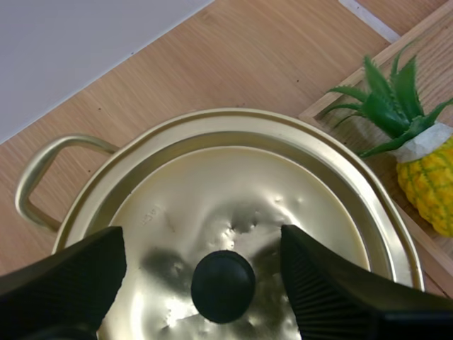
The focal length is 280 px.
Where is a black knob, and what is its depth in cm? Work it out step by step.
Location: (222, 290)
Edges: (222, 251), (222, 323)
Apparent span = 323 − 251 = 72 px
True span ≈ 2.5 cm
Depth = focal length × true span / apparent span = 280 × 2.5 / 72 = 9.7 cm
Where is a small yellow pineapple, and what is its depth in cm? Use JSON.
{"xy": [420, 144], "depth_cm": 15.8}
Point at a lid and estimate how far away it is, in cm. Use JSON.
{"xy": [213, 180], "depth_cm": 14.2}
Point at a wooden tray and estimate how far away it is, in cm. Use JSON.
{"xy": [432, 46], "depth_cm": 22.8}
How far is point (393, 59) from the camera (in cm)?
22.0
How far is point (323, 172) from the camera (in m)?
0.139
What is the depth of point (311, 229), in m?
0.131
